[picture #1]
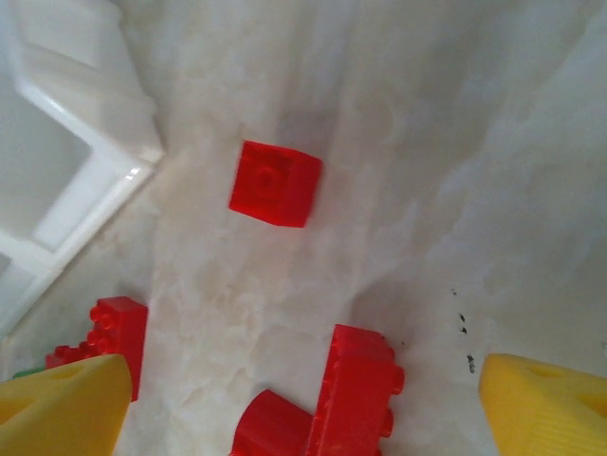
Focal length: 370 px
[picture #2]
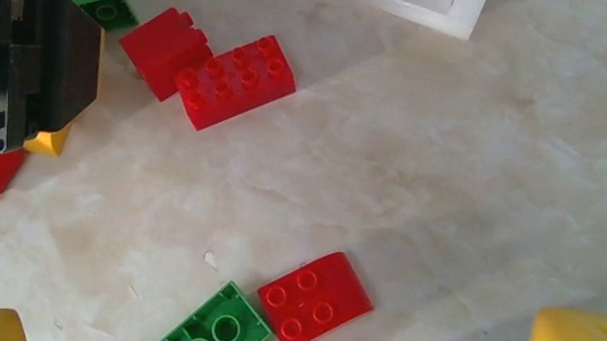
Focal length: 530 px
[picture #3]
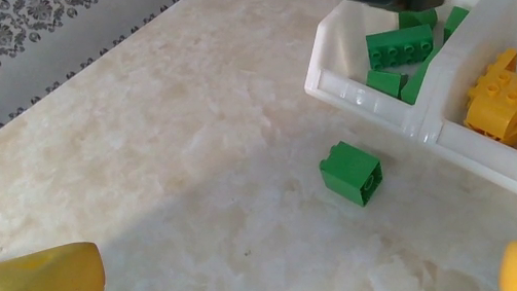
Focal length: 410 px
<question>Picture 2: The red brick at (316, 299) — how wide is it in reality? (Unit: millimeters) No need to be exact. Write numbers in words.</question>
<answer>thirty-one millimetres</answer>
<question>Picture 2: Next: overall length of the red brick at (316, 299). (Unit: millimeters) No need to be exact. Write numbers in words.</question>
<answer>forty-eight millimetres</answer>
